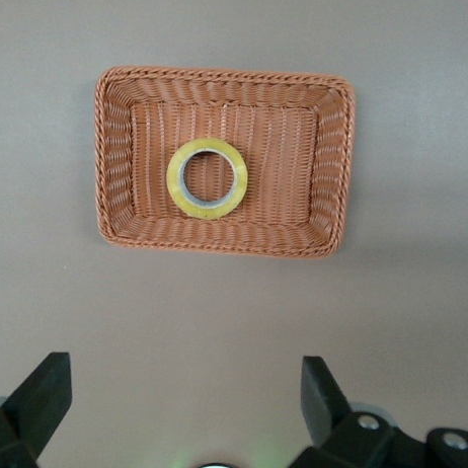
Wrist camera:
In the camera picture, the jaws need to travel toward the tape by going up.
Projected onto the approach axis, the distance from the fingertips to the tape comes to 15.8 in.
